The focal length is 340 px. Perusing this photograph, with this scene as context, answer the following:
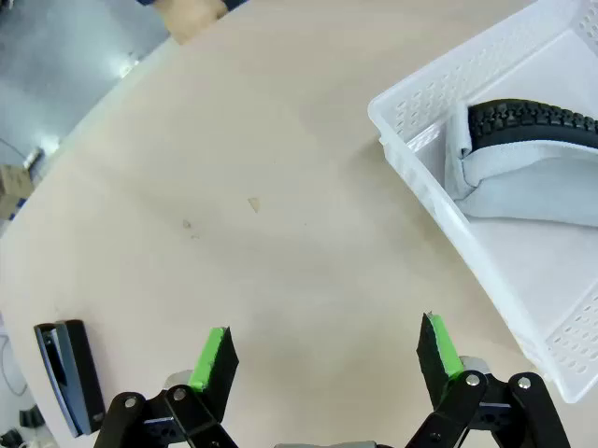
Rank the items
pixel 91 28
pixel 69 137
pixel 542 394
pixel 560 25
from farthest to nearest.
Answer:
pixel 69 137 → pixel 91 28 → pixel 560 25 → pixel 542 394

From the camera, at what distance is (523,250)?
0.703 feet

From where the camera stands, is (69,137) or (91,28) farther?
(69,137)

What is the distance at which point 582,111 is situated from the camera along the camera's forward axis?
0.699ft

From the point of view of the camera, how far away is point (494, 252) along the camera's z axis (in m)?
0.22

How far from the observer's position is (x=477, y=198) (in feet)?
0.62

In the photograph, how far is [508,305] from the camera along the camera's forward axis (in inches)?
5.85

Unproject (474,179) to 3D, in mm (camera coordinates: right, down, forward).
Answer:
(95, -27, 168)

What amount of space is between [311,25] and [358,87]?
0.270ft

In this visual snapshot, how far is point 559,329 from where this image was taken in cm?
19.6

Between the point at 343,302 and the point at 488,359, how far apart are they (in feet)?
0.39

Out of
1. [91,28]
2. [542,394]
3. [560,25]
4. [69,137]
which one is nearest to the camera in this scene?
[542,394]

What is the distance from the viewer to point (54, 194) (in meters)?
0.30

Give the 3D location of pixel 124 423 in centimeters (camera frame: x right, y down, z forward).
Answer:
(-5.2, 5.8, 8.0)

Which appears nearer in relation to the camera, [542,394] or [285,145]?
[542,394]

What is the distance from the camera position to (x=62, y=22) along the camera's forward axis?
3.464ft

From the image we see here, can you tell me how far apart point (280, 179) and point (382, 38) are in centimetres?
15.5

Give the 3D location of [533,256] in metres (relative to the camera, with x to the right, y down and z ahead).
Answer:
(0.176, 0.021, 0.212)

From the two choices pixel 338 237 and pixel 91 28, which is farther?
pixel 91 28

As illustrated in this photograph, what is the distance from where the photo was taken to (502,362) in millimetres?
208

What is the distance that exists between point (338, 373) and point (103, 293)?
8.65 inches

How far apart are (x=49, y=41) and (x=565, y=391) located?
1.89 metres

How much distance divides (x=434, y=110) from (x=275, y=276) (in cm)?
16.8
